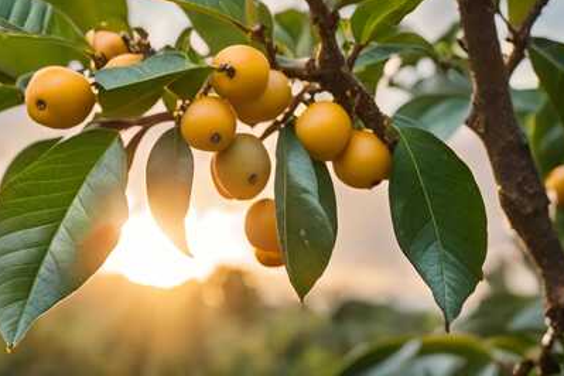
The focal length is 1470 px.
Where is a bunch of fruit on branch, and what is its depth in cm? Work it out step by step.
Location: (218, 126)
Endpoints: (37, 72), (388, 174)
Span in the image = √((388 - 37)² + (174 - 72)²) = 366 px
Physical span ≈ 18.7 cm
Distance from the camera = focal length · physical span / span in the image = 1470 · 18.7 / 366 = 75.1 cm
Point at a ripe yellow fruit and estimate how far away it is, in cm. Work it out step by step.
Location: (58, 98)
Endpoints: (26, 92), (94, 102)
Span in the image = √((94 - 26)² + (102 - 92)²) = 69 px
Physical span ≈ 3.4 cm
Distance from the camera = focal length · physical span / span in the image = 1470 · 3.4 / 69 = 72.4 cm
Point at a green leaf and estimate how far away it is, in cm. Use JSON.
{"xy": [51, 228], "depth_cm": 72.4}
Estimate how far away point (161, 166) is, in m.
0.763
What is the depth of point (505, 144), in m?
0.883
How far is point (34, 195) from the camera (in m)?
0.729
